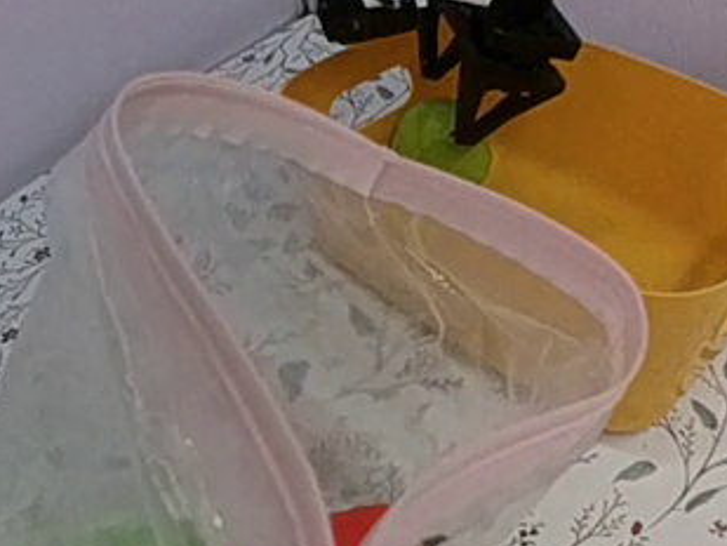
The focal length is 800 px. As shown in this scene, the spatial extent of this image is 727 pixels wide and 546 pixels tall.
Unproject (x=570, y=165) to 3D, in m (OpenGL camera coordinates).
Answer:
(0.155, 0.079, -0.583)

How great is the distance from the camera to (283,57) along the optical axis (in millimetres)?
810

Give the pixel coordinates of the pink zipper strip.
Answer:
(208, 88)

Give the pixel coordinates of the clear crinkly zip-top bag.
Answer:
(208,363)

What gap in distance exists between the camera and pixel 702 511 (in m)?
0.379

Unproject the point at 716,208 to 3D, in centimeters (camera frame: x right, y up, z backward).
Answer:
(23.5, 4.4, -50.1)

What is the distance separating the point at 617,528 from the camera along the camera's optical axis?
37.7 cm

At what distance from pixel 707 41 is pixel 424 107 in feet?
1.083

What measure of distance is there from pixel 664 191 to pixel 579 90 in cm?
9.2

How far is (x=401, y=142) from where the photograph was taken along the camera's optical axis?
0.567m

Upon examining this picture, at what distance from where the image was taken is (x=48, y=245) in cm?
58.4

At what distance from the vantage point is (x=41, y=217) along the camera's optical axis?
620mm

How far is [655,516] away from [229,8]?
676mm

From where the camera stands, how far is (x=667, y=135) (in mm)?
511

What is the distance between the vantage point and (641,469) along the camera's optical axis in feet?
1.320

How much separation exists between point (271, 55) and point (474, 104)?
15.84 inches
